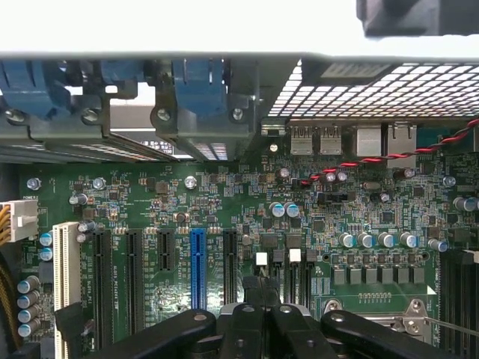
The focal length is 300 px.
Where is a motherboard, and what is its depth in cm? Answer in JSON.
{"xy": [167, 238], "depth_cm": 18.2}
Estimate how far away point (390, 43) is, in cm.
4.3
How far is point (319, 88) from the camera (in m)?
0.108
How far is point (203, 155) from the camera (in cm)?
14.6
